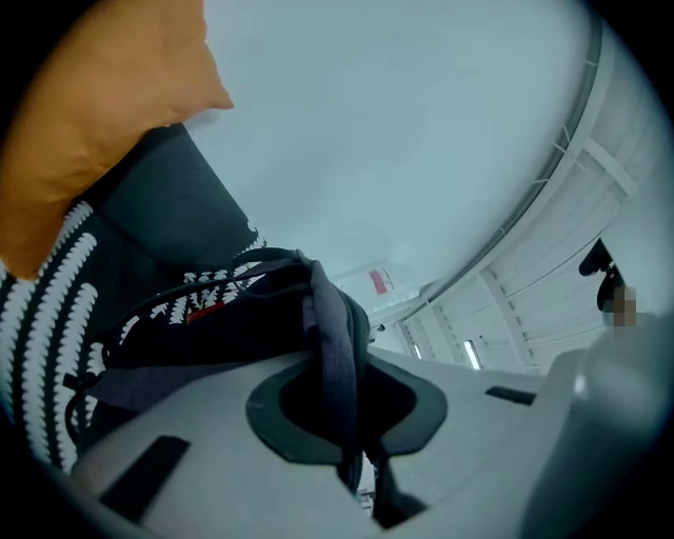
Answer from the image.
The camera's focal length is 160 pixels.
What distance is the surface at (442, 253) from the camera at? (in centimeters) Tell me briefly.
Answer: The surface at (442, 253) sits about 132.9 cm away.
How much more depth does the surface at (435, 241) have than the surface at (463, 178)? (in centimeters) Tell me briefly.
Answer: The gap is 47.3 cm.
Estimate depth: the surface at (262, 162). (in centimeters) Tell me briefly.
Answer: Roughly 38.1 cm.
I want to know how far the surface at (422, 260) is from the camera. (in centimeters) Tell me briefly.
Answer: It's about 132.3 cm away.
Estimate the camera's range to the surface at (204, 211). (in centimeters) Tell me briefly.
Answer: Roughly 38.0 cm.
What depth does the camera see the surface at (422, 284) at? (in centimeters) Tell me briefly.
Answer: About 200.0 cm.
